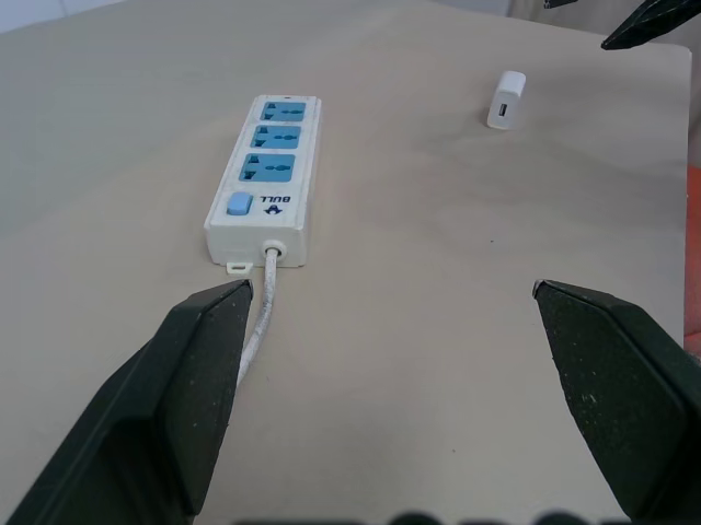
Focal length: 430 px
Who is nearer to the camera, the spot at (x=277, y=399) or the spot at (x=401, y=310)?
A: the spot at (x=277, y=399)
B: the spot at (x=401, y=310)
A
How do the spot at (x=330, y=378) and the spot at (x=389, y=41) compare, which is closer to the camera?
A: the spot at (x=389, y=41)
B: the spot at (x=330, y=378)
B
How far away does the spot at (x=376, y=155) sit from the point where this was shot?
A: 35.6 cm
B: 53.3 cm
A
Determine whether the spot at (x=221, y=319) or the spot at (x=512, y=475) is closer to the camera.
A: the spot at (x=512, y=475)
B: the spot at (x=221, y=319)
B
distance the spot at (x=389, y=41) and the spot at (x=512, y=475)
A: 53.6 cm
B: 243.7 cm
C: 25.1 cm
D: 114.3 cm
A
